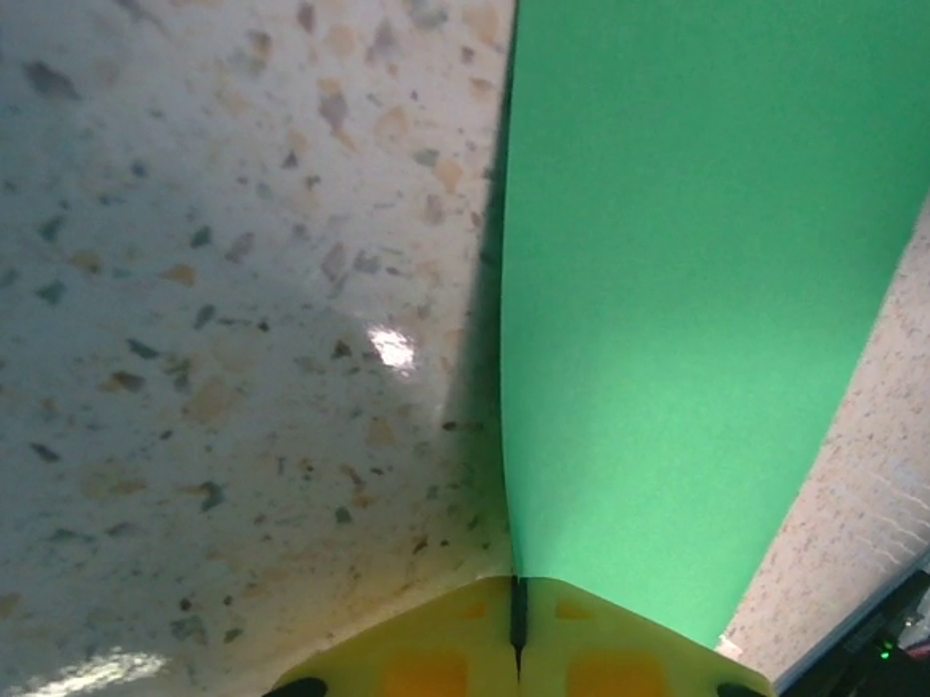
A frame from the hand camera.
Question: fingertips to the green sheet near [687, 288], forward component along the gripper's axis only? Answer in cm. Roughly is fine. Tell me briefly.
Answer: 3cm along the approach axis.

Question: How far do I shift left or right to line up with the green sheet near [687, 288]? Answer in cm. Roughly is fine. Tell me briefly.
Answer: Roughly 3cm to the right.

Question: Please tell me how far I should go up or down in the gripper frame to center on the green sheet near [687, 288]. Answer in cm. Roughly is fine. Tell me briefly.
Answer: Move the gripper 4cm up.

